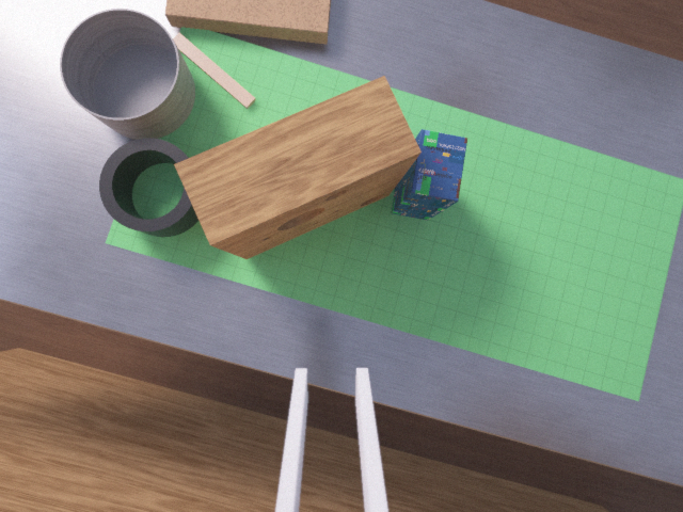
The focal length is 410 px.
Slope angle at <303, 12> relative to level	0 deg
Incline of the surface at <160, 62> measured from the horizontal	0 deg
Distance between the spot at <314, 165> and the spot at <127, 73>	31.8 cm
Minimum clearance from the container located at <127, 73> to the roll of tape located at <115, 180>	1.6 cm
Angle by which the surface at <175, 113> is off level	88 deg
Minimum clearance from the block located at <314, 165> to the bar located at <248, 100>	9.6 cm
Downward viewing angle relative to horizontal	85 deg
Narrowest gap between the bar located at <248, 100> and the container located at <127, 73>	0.6 cm
